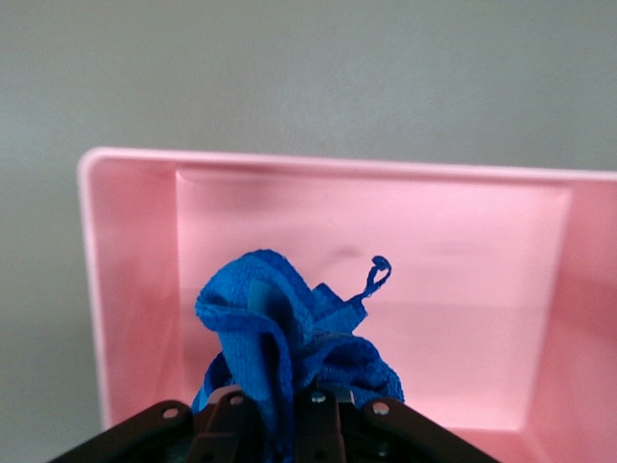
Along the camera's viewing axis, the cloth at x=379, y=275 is 29.7 centimetres out.
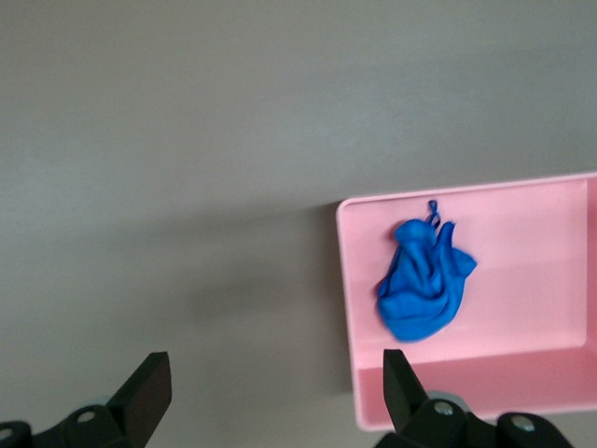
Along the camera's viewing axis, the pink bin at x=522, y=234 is 43.3 centimetres out.
